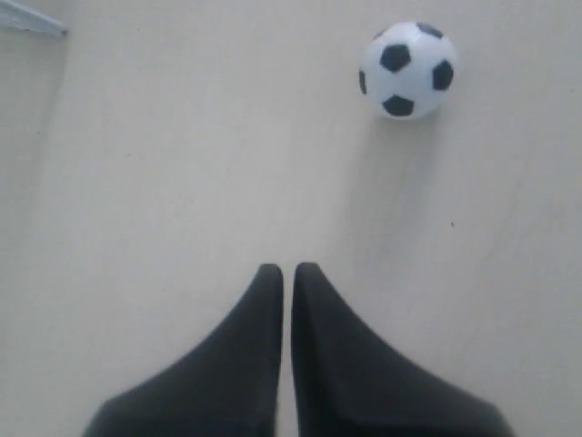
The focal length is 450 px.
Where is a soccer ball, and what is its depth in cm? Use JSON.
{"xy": [406, 70], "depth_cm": 14.9}
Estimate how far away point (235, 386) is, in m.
0.06
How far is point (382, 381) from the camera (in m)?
0.06
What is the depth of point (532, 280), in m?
0.16
